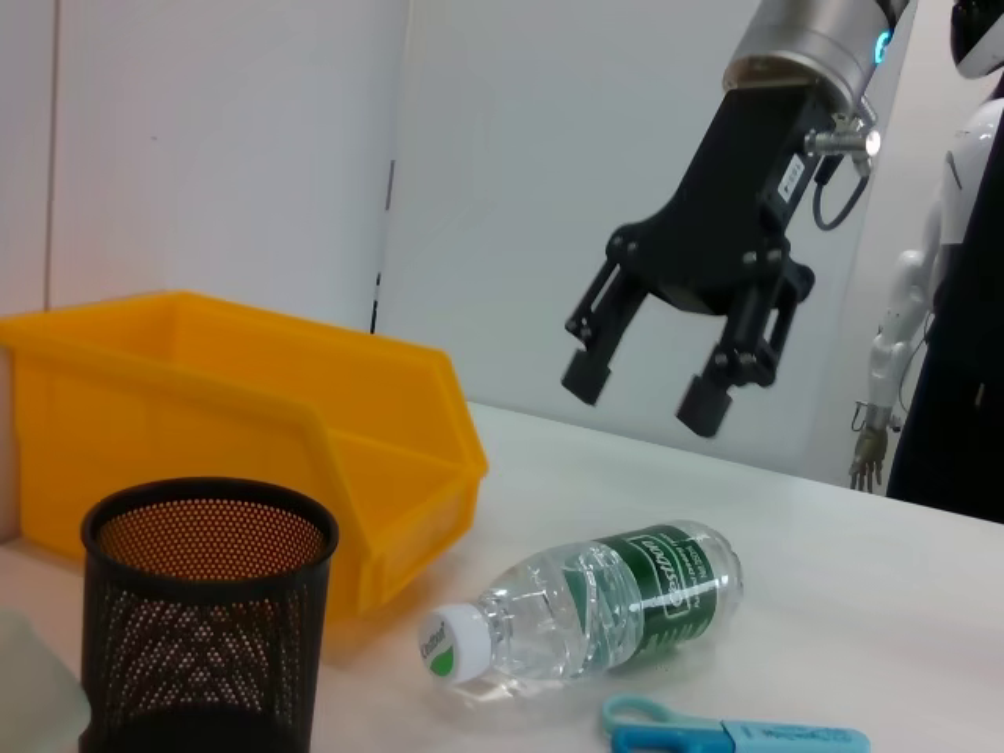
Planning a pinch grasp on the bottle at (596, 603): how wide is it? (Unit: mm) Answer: 60
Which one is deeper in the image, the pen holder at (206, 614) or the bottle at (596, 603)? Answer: bottle
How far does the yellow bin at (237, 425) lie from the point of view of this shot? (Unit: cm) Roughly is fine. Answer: 43
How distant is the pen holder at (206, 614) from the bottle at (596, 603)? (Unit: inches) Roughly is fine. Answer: 8
